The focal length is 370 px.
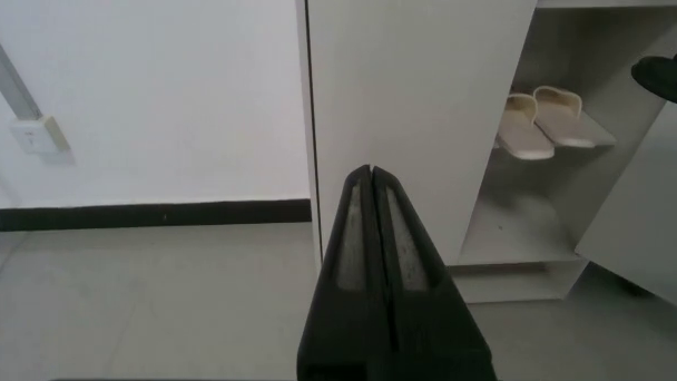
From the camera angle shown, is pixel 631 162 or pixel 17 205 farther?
pixel 17 205

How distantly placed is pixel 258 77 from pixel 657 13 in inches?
22.54

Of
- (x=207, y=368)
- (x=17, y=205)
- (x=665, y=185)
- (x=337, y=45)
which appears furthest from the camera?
(x=17, y=205)

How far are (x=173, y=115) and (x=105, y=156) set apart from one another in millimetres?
178

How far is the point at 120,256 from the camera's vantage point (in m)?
0.774

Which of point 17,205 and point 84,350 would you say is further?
point 17,205

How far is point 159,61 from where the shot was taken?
61.8 cm

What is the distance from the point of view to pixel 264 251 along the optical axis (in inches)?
30.56

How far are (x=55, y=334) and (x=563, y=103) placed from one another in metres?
0.950

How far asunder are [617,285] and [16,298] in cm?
117.9

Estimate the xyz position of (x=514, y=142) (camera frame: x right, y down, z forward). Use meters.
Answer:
(0.245, -0.067, 0.506)

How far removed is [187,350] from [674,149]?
0.774m

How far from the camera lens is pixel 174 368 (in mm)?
601

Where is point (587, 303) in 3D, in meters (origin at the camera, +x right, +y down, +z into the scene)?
(0.473, 0.215, 0.686)

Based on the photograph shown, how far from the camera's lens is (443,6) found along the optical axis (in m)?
0.352

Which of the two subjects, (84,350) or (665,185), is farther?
(84,350)

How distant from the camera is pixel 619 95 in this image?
52.5 centimetres

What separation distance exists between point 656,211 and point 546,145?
0.181 meters

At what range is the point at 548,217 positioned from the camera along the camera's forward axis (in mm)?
676

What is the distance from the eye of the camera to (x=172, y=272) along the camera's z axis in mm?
745

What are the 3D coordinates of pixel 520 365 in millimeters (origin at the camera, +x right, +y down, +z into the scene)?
(304, 293, 603)

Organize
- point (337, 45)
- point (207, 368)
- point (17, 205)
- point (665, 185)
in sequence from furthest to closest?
point (17, 205)
point (207, 368)
point (665, 185)
point (337, 45)

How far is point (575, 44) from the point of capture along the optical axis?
2.036 feet
